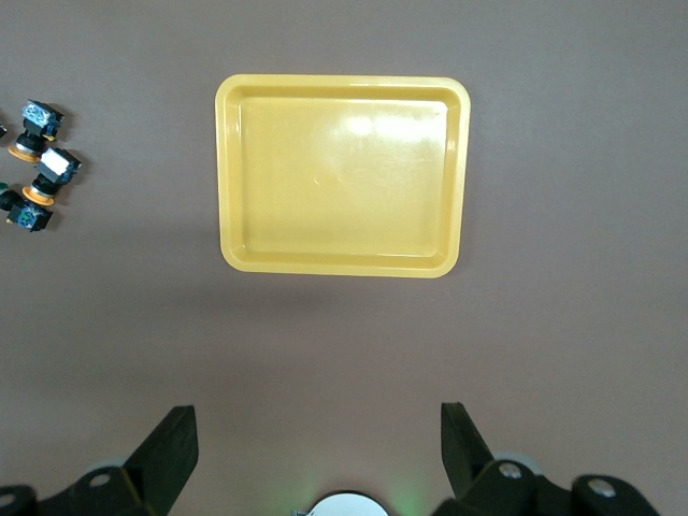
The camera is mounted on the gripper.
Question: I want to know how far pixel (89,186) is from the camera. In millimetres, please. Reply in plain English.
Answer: The distance from the camera to pixel (89,186) is 607mm.

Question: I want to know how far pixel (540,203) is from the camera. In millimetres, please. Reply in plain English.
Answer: The z-distance from the camera to pixel (540,203) is 574mm.

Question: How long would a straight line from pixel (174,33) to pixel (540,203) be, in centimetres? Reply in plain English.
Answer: The Euclidean distance from pixel (174,33) to pixel (540,203) measures 54.9cm.

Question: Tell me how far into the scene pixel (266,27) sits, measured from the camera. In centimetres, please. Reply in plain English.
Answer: From the viewpoint of this photo, pixel (266,27) is 54.6cm away.

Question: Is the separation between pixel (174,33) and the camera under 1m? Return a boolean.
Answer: True

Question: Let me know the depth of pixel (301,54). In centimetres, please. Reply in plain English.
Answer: Measured from the camera, pixel (301,54) is 55.1cm away.

